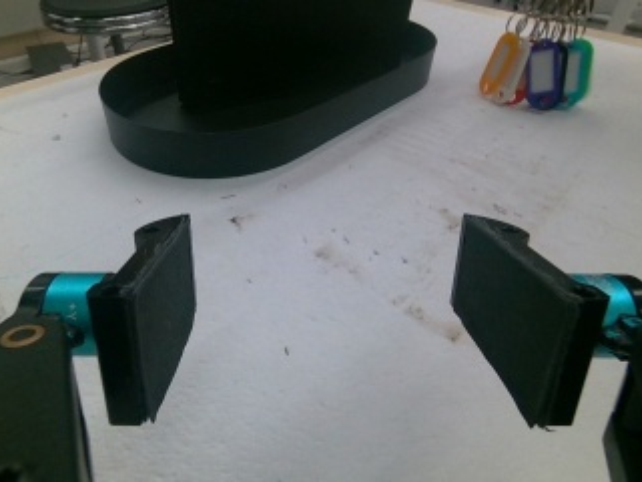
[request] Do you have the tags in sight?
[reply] Yep.
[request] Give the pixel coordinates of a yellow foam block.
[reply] Not in view.
